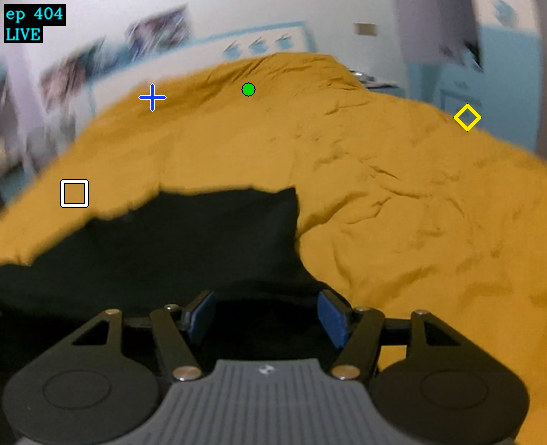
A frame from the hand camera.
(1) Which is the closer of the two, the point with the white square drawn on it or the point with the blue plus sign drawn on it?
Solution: The point with the white square drawn on it
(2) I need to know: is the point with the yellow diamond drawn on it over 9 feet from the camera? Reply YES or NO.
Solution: NO
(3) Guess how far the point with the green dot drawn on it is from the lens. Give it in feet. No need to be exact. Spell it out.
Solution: Four feet
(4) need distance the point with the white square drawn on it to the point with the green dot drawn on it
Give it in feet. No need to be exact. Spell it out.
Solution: Three feet
